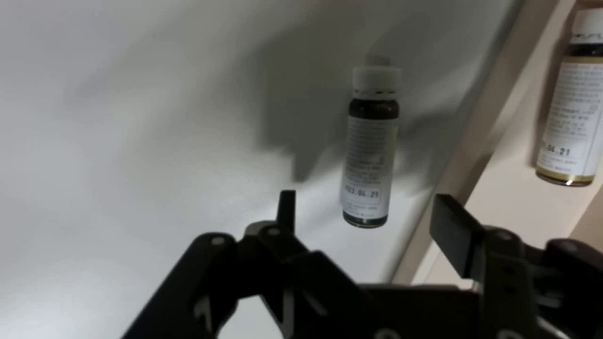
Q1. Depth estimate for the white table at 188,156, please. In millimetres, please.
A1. 191 millimetres

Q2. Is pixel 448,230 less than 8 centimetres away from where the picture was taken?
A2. No

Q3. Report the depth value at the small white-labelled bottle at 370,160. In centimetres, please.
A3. 17.2 centimetres

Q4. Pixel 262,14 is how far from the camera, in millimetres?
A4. 167 millimetres

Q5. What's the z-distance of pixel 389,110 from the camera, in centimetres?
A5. 16.8 centimetres

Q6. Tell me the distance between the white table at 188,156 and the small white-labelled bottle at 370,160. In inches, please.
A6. 3.9 inches

